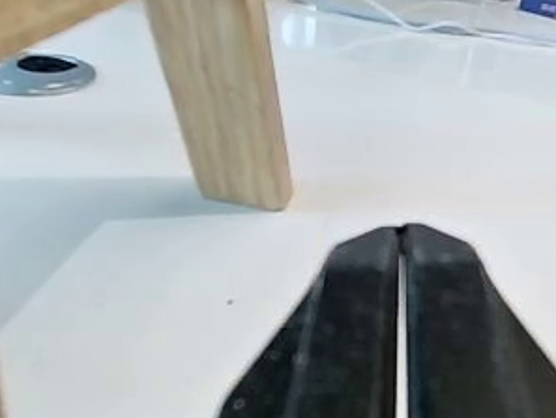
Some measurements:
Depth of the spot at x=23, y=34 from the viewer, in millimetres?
around 120 millimetres
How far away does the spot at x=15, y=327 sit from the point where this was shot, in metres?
around 0.182 metres
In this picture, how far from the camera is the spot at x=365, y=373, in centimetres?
around 6.2 centimetres
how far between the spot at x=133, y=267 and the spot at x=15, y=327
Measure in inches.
around 1.6 inches
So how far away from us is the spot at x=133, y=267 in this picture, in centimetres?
around 21.2 centimetres
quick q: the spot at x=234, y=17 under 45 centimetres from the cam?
yes
